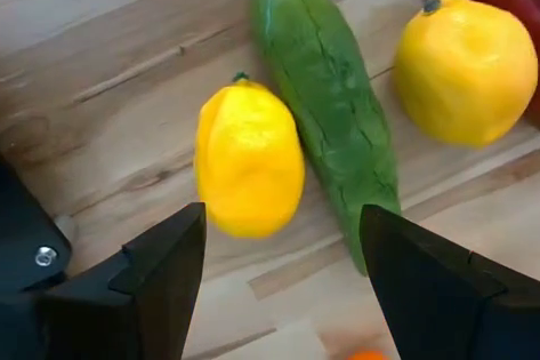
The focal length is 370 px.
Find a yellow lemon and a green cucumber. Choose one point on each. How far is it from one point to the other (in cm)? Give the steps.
Yellow lemon: at (249, 172), depth ≈ 14.9 cm
Green cucumber: at (329, 109), depth ≈ 14.8 cm
Difference in the image plane ≈ 4.1 cm
Depth difference = 14.9 - 14.8 = 0.1 cm
Total distance = √(difference in the image plane² + depth difference²) = √(4.1² + 0.1²) = 4.1 cm
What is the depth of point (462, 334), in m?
0.064
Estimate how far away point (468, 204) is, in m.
0.220
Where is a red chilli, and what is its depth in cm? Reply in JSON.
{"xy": [529, 28], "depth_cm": 15.0}
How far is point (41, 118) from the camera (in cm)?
16.8
